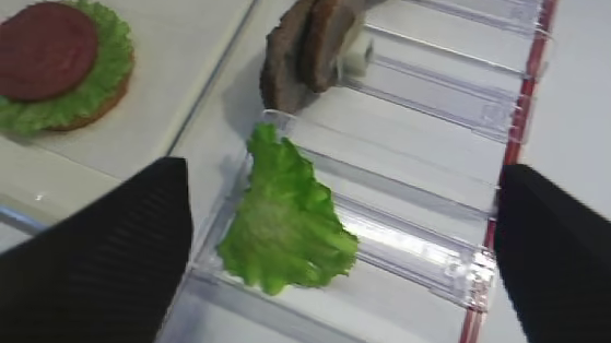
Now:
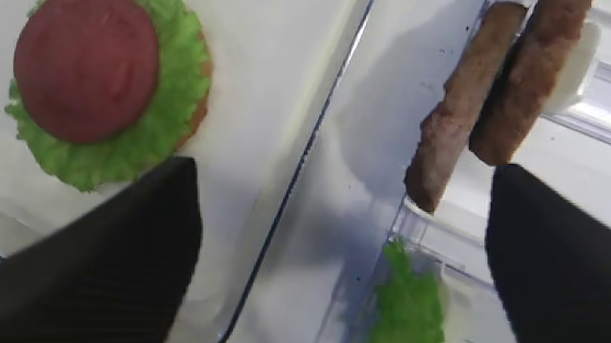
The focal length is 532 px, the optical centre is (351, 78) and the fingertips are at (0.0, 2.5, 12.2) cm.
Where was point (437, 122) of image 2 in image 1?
[275, 32]
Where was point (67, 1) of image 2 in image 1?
[33, 12]
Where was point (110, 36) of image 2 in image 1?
[63, 35]
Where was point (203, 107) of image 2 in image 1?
[125, 87]
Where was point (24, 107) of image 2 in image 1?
out of view
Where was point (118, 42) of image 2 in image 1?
[68, 38]
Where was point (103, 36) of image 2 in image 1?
[57, 34]
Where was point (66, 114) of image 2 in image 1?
[22, 82]
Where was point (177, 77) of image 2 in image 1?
[109, 61]
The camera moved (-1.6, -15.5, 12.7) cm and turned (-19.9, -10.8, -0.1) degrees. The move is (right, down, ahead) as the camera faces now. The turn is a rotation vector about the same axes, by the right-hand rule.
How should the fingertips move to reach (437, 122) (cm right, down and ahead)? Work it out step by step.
In image 1: (275, 32)
Lens distortion: small
Without the rotation = (275, 32) rotated by (19.9, 10.8, 0.1) degrees = (375, -167)
Parallax in y = -167 − 122 = -289 px
Pixels from centre = -167 − 78 = -245 px
Depth = (focal length × move down − pixels from centre × move ahead) / parallax = (532 × (-15.5) − (-245) × 12.7) / (-289) = (-8246 − (-3111.5)) / (-289) = -5134.5 / (-289) = 17.8 cm
Right of the camera = (x − centre x) × depth / focal length = (437 − 351) × 17.8 / 532 = 2.9 cm
Down from the camera = (y − centre y) × depth / focal length = (122 − 78) × 17.8 / 532 = 1.5 cm
Offset = (right, down, depth) − fingertips = (2.9, 1.5, 17.8) − (0.0, 2.5, 12.2) = (2.9, -1.0, 5.6) cm
Between the fingers? no
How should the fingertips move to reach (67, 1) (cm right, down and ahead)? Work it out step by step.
In image 1: (33, 12)
Lens distortion: small
Without the rotation = (33, 12) rotated by (19.9, 10.8, 0.1) degrees = (132, -177)
Parallax in y = -177 − 1 = -178 px
Pixels from centre = -177 − 78 = -255 px
Depth = (focal length × move down − pixels from centre × move ahead) / parallax = (532 × (-15.5) − (-255) × 12.7) / (-178) = (-8246 − (-3238.5)) / (-178) = -5007.5 / (-178) = 28.1 cm
Right of the camera = (x − centre x) × depth / focal length = (67 − 351) × 28.1 / 532 = -15.0 cm
Down from the camera = (y − centre y) × depth / focal length = (1 − 78) × 28.1 / 532 = -4.1 cm
Offset = (right, down, depth) − fingertips = (-15.0, -4.1, 28.1) − (0.0, 2.5, 12.2) = (-15.0, -6.6, 15.9) cm
Between the fingers? no
